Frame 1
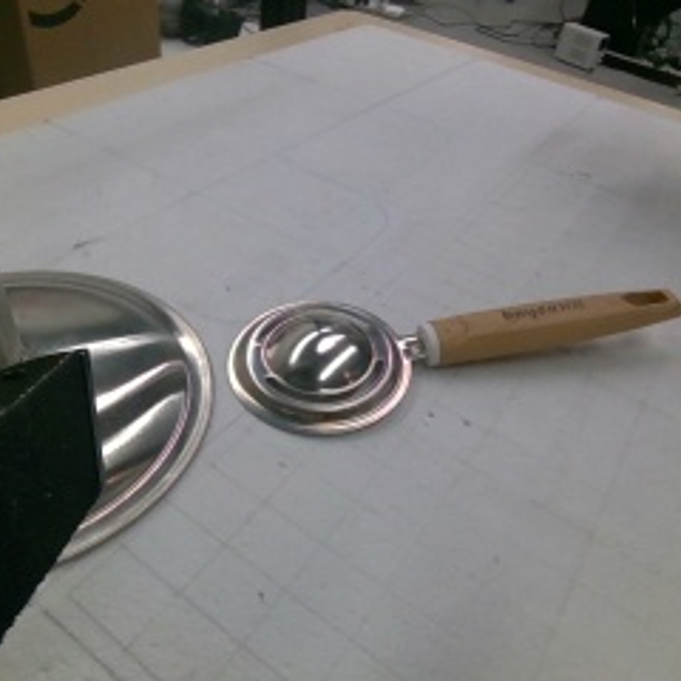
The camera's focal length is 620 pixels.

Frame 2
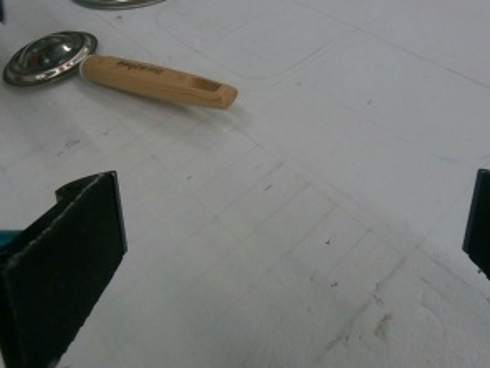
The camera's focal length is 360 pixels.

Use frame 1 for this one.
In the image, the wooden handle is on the right.
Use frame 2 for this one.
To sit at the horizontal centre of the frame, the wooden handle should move right.
